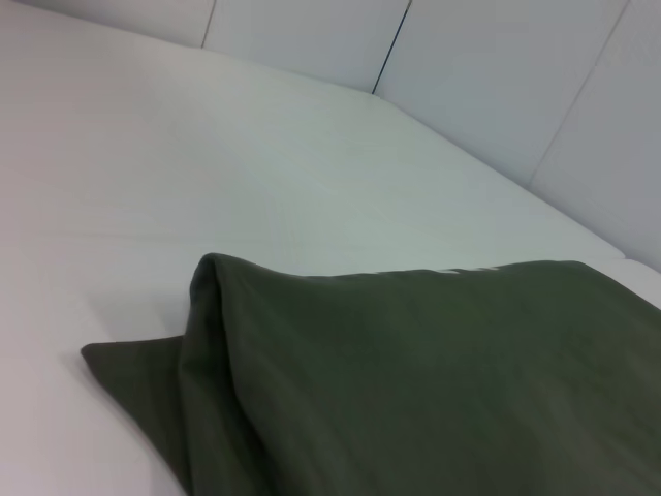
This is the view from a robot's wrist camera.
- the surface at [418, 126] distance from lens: 45.1 inches
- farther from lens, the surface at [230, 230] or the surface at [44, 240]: the surface at [230, 230]
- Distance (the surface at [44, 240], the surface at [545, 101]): 33.5 inches
